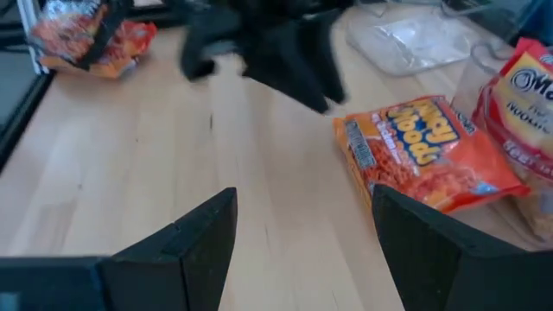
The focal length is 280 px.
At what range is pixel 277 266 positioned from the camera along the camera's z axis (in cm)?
21.7

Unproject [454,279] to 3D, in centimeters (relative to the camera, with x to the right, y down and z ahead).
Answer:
(4.1, 2.9, 6.5)

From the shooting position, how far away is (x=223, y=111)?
35.2 cm

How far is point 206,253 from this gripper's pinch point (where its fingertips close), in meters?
0.047

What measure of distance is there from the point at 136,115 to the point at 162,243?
13.17 inches

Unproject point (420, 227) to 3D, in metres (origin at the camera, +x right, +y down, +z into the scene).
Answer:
(0.039, 0.019, 0.076)

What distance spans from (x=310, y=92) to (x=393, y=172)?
9.5 cm

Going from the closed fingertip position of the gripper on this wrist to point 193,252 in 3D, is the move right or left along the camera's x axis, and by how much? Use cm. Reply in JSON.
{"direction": "left", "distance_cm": 3.0}

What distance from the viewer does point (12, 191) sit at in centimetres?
27.5

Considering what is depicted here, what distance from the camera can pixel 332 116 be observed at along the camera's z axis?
0.341 metres

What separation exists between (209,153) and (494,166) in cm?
25.7

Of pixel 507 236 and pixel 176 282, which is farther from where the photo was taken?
pixel 507 236

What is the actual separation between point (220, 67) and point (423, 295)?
0.403 meters

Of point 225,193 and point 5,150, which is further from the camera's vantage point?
point 5,150

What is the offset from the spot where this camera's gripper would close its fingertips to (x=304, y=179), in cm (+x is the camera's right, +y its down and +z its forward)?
(1.6, 0.4, 16.6)

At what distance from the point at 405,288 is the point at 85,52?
446mm

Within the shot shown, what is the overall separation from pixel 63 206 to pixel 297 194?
0.219 metres

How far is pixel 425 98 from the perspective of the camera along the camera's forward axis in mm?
262

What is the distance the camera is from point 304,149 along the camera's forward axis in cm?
30.4

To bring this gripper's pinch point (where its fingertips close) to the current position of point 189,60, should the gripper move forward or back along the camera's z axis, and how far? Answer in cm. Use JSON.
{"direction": "forward", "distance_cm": 8.1}

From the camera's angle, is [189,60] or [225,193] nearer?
[225,193]

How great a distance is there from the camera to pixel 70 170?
292mm

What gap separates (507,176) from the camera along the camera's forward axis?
8.13 inches

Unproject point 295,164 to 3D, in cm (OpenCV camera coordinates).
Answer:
(1.8, 0.8, 29.0)

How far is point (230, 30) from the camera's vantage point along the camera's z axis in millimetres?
189

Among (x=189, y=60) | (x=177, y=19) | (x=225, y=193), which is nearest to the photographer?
(x=225, y=193)

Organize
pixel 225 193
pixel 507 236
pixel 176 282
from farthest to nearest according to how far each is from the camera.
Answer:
pixel 507 236 → pixel 225 193 → pixel 176 282
